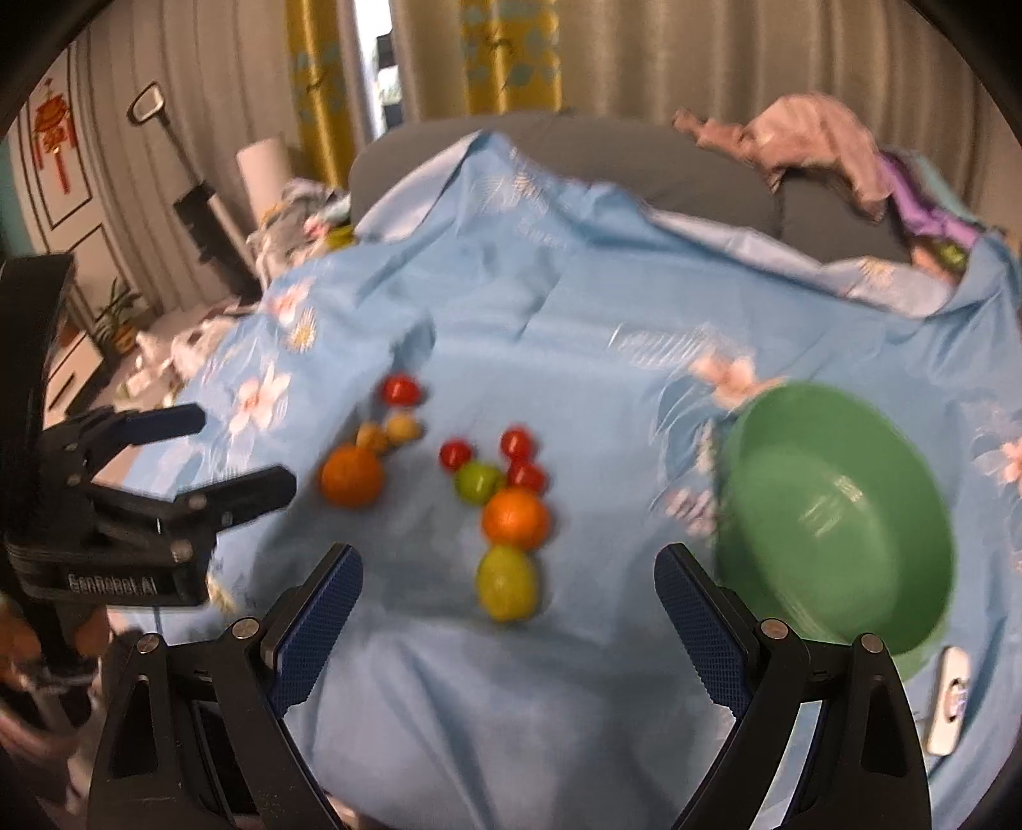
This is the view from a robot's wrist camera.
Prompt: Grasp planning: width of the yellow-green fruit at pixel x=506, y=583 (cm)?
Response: 3.6 centimeters, roughly.

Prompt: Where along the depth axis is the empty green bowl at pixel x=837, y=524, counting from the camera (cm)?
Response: About 22.6 centimeters.

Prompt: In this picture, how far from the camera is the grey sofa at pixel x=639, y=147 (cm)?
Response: Maybe 46.3 centimeters.

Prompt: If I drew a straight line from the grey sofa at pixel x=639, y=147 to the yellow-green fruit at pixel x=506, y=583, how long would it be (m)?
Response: Estimated: 0.622 meters.

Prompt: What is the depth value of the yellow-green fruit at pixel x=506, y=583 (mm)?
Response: Roughly 205 millimeters from the viewpoint.

